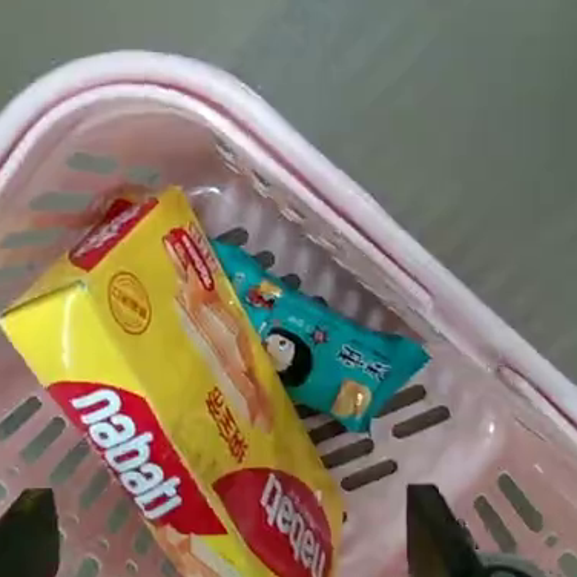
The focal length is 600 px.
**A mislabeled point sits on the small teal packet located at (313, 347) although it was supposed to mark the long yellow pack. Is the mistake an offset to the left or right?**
right

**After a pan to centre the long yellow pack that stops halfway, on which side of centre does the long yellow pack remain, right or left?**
left

